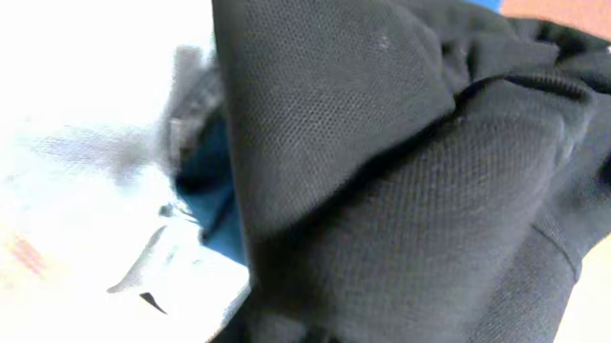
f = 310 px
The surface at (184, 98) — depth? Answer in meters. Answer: 0.137 m.
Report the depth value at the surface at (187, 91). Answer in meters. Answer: 0.138 m.
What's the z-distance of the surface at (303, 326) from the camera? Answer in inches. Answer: 2.3 in.
